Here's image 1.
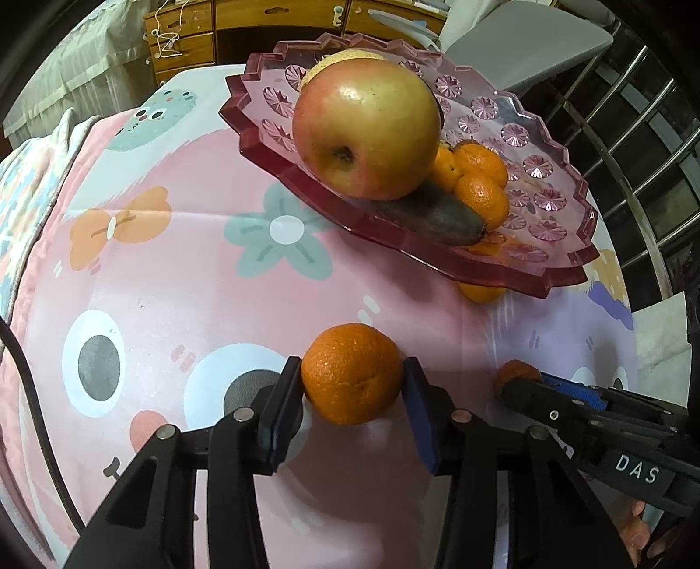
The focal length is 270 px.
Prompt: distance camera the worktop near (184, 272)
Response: 13.8 cm.

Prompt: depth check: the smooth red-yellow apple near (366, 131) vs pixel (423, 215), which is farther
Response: Pixel (423, 215).

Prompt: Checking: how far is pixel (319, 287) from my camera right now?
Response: 15.0 cm.

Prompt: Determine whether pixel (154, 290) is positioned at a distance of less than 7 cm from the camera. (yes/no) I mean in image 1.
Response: No.

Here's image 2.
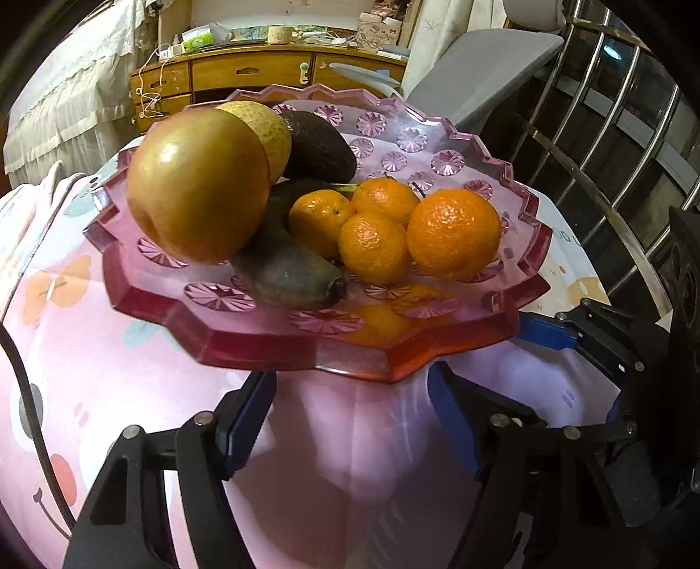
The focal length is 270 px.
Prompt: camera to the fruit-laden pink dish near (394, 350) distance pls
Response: 6.7 cm.

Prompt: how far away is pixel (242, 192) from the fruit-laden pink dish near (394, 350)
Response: 7.1 cm.

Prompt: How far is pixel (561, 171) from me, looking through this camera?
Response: 39.8 cm.

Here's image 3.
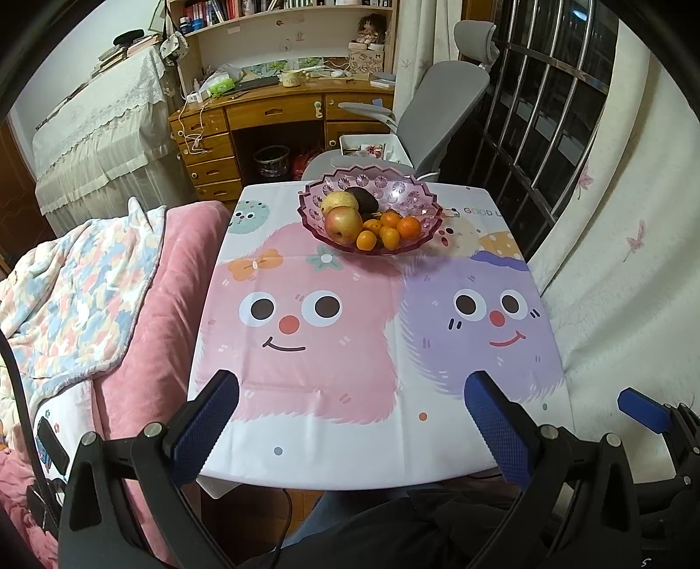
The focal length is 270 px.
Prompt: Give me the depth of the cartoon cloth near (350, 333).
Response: 42.6 cm.

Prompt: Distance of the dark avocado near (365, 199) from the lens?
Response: 52.8 cm.

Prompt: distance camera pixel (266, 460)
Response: 31.9 cm.

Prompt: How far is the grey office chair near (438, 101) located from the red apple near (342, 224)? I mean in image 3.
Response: 65.5 cm.

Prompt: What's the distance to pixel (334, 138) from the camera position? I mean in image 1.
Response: 8.8 cm.

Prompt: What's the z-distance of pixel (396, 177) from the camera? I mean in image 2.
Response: 21.6 cm.

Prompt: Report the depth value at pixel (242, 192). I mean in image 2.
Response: 8.2 cm.

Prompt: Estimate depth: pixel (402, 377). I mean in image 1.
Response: 11.0 cm.

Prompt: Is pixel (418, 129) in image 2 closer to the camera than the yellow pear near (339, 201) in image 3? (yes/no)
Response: Yes.

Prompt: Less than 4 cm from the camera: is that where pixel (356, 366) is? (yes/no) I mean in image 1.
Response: No.

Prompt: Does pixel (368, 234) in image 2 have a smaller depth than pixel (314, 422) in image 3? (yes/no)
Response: Yes.

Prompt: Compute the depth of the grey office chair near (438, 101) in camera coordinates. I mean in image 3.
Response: 67.7 cm.

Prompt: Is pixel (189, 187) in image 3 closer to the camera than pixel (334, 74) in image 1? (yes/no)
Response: No.

